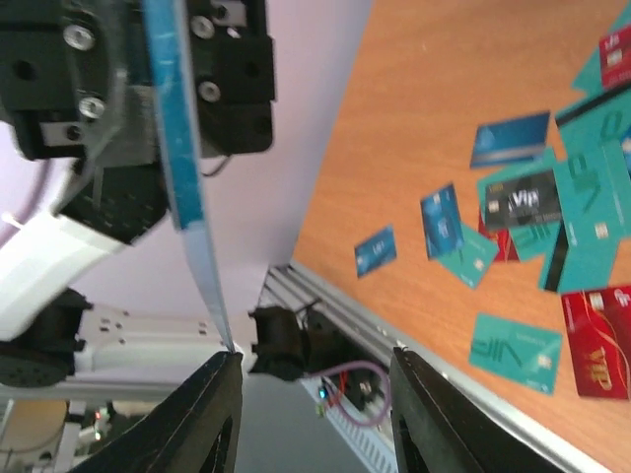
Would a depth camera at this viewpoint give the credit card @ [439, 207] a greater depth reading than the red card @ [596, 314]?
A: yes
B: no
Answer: A
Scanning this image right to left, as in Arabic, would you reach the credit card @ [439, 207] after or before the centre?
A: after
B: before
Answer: B
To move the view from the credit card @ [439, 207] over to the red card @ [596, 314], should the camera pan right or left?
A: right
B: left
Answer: A
